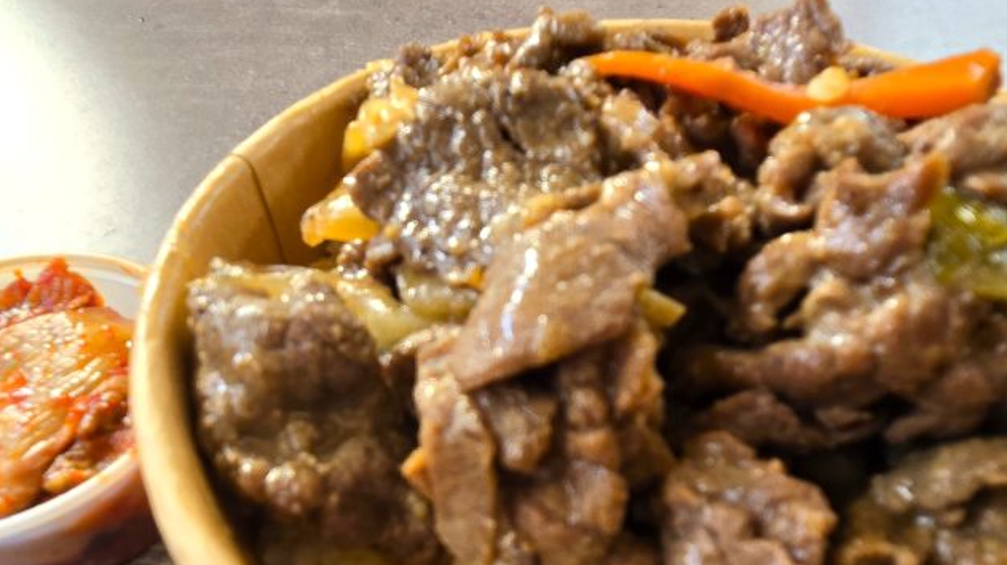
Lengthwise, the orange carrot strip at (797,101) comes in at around 2.5 in.
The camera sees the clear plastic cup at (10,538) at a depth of 8.0 in.
